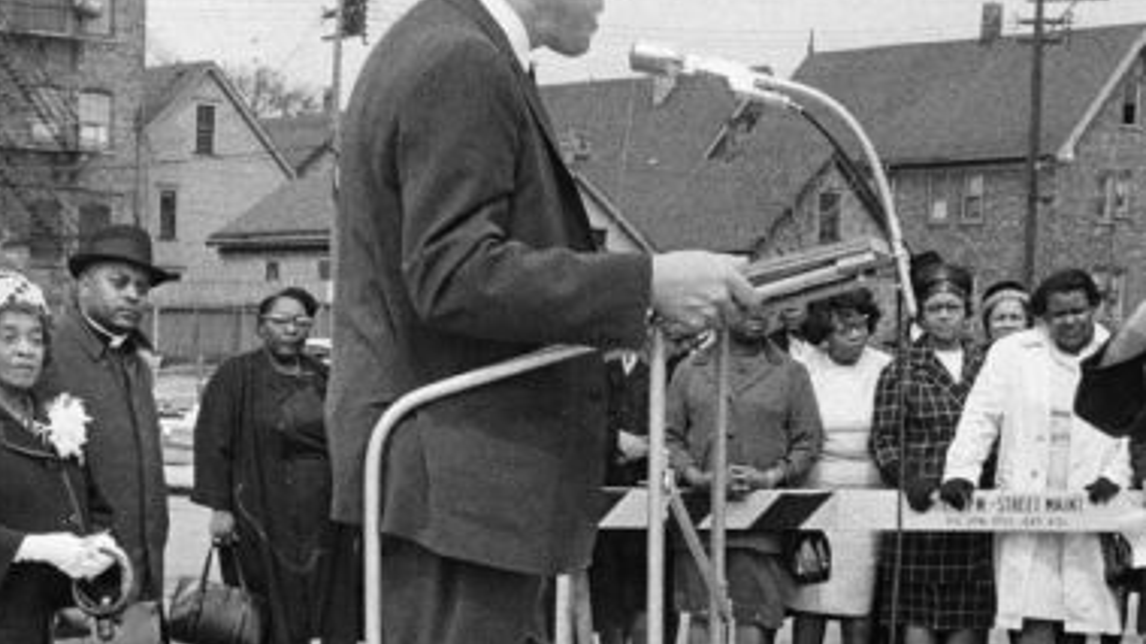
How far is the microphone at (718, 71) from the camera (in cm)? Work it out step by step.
Edge pixels: (628, 65), (785, 98)
Physical size parallel to the image plane ≈ 24.5 cm
Apparent size = √((785 − 628)² + (98 − 65)²) = 160 px
Focal length ≈ 2430 px
Distance from the camera = focal length × physical size / apparent size = 2430 × 24.5 / 160 = 372.1 cm
